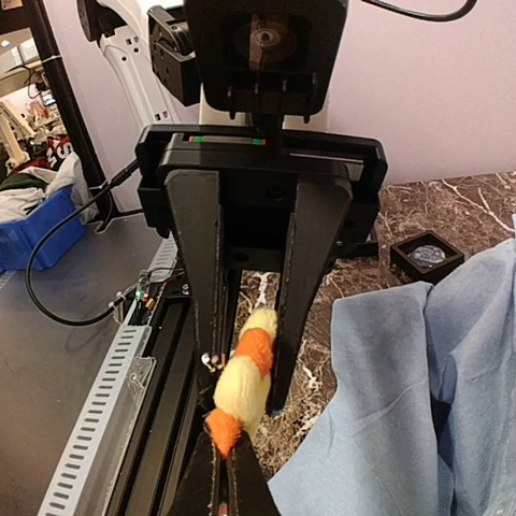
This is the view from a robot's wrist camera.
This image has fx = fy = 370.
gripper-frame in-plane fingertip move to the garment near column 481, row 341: right 165 mm / down 44 mm
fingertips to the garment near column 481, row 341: 194 mm
